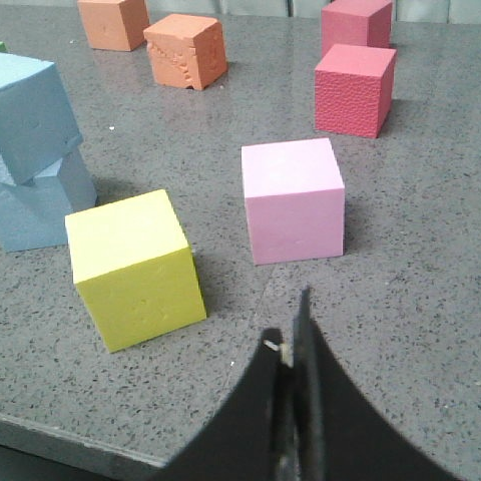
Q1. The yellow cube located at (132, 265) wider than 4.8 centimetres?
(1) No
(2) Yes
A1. 2

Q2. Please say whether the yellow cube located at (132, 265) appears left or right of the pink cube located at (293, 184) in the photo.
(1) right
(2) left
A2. 2

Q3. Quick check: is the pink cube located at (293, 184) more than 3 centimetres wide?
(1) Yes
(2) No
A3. 1

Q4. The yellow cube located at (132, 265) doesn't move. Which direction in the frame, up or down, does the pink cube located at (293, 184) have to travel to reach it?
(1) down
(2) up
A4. 1

